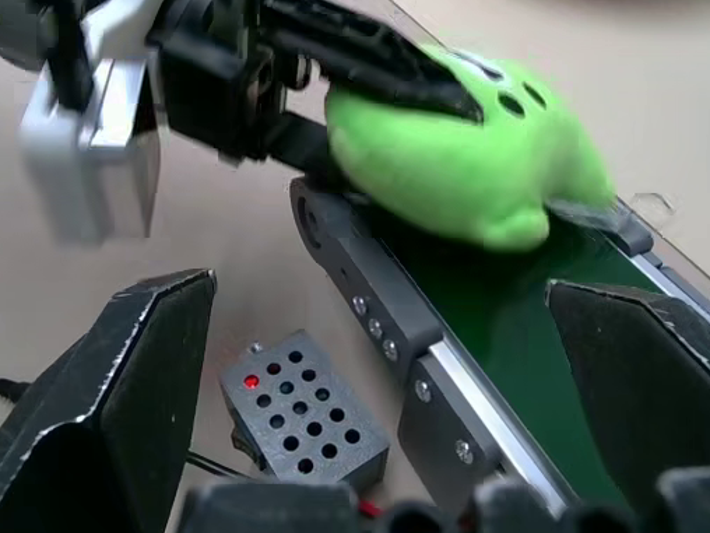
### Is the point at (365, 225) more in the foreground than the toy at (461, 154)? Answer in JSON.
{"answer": false}

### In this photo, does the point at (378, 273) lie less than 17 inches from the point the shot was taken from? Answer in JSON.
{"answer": true}

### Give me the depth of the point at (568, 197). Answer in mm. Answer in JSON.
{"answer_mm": 202}

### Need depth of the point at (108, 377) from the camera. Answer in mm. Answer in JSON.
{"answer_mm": 62}

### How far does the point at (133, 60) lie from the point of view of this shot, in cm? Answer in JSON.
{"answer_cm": 14.9}

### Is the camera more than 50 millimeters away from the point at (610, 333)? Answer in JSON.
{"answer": true}

